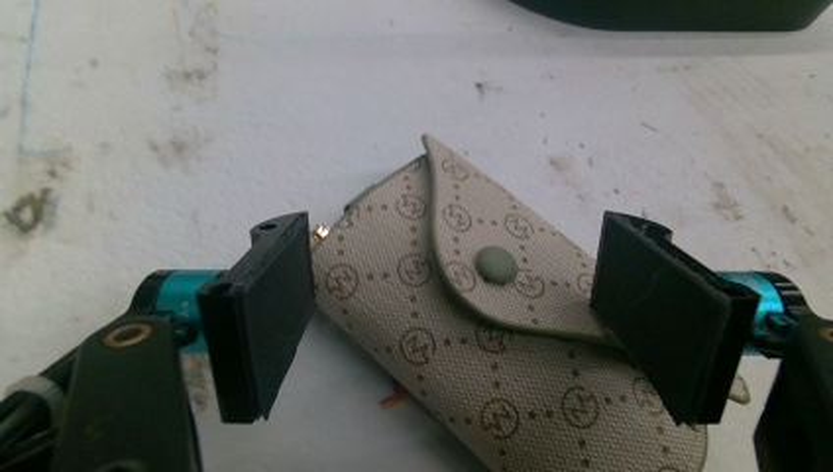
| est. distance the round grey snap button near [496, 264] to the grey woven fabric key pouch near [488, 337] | 1.7 cm |
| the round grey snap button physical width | 1.0 cm |
